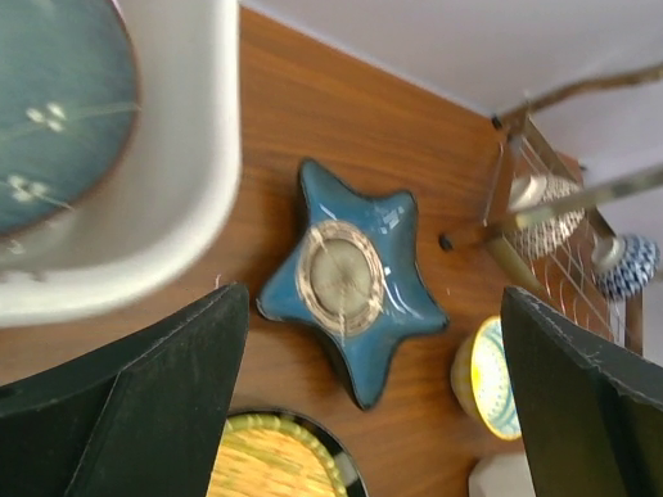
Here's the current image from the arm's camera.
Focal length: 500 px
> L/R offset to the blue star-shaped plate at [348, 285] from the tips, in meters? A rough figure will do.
Roughly 0.04 m left for the blue star-shaped plate at [348, 285].
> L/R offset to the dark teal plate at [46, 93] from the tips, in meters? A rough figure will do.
Roughly 0.18 m left for the dark teal plate at [46, 93].
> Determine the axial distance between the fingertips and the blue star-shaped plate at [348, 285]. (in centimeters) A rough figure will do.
Still 18 cm.
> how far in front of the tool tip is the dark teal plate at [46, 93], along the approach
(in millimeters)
Around 145 mm forward.
